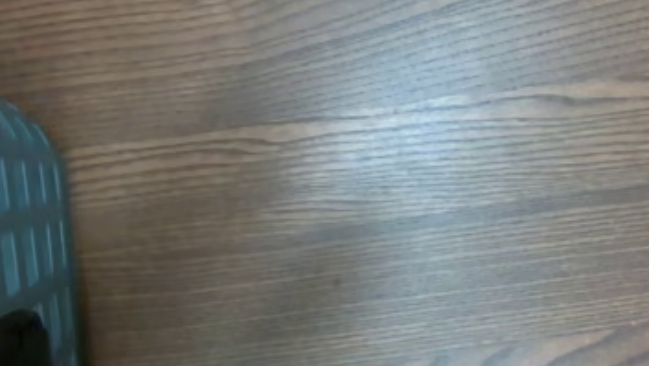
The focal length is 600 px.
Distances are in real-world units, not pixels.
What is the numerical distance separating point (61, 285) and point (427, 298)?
22.0cm

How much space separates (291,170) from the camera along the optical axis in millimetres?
388

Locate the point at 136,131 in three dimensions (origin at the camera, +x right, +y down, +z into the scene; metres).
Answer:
(-0.120, -0.034, 0.388)

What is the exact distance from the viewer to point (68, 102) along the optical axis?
0.387m

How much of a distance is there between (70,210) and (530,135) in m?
0.301

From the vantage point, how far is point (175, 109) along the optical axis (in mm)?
387

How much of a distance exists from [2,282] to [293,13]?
0.744ft

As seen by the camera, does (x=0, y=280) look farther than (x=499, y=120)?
No

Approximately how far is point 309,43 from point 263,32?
31mm

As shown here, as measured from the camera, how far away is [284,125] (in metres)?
0.387

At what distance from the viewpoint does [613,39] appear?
0.386m

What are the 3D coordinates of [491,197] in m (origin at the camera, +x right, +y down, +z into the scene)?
(0.110, 0.009, 0.389)

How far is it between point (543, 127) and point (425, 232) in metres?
0.105

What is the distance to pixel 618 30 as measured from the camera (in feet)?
1.268

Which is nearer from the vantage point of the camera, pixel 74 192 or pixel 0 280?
pixel 0 280

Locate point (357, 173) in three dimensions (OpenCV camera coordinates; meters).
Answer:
(0.022, -0.007, 0.388)

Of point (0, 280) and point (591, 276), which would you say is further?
point (591, 276)

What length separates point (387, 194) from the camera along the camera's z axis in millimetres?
389

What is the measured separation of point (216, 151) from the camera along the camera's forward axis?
1.273 feet

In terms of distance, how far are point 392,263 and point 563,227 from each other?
0.116m

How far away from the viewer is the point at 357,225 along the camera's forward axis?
1.277 ft
